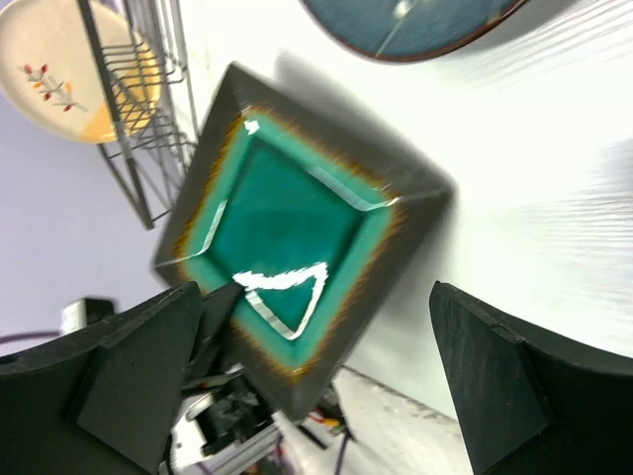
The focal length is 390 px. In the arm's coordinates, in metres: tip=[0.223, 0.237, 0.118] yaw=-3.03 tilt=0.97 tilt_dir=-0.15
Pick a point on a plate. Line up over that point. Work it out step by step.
Plate: at (295, 210)
Spot straight below the gripper: (495, 197)
Error right in the image ≈ -0.121 m
Error up in the image ≈ -0.052 m
Image right, in the arm's axes = (cos(yaw), sin(yaw)) = (cos(-3.03), sin(-3.03)) = (-0.994, -0.111)
Image up, in the arm's axes = (-sin(yaw), cos(yaw)) = (0.111, -0.994)
Move = error right × image right + error up × image up = -0.121 × (-0.994, -0.111) + (-0.052) × (0.111, -0.994) = (0.115, 0.065) m
Goal = tip + move = (0.223, 0.237) + (0.115, 0.065) = (0.338, 0.302) m
Length of the move = √(0.115² + 0.065²) = 0.132 m
Lined up already (within 0.02 m)? 0.132 ≥ 0.02, so no
